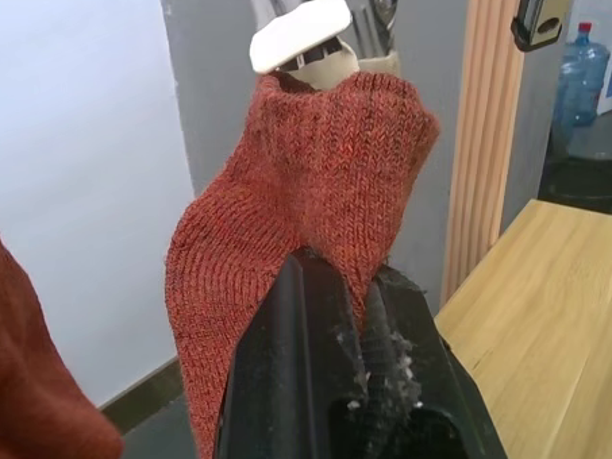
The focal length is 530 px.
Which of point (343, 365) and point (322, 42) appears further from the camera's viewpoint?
point (322, 42)

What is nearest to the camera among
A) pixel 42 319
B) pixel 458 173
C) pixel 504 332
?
pixel 42 319

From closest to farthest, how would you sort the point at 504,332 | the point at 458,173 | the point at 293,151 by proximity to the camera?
the point at 293,151 < the point at 504,332 < the point at 458,173

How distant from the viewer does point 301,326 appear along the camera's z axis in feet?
0.22

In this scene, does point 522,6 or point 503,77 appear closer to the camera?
point 522,6

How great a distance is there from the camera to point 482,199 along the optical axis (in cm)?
49.9

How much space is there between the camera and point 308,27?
0.12m

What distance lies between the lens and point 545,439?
0.923 ft

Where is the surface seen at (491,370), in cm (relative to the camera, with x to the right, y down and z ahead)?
(11.6, 8.8, 33.2)

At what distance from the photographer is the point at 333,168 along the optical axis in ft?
0.28

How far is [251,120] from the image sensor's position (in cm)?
10.4

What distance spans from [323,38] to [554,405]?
26.6 centimetres

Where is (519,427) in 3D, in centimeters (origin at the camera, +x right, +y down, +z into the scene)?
(11.8, 10.9, 29.2)

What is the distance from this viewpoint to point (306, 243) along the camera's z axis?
0.317 ft

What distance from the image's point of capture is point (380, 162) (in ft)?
0.27

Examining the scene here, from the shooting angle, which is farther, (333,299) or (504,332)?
(504,332)

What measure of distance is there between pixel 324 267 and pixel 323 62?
0.06m

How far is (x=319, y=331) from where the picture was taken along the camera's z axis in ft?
0.22

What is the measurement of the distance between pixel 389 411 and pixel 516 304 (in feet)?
1.15

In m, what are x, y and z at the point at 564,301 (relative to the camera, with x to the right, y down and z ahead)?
(0.179, 0.050, 0.370)

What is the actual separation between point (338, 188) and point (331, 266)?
13mm

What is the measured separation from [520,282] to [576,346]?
76 mm

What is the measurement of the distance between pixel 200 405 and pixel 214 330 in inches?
0.72
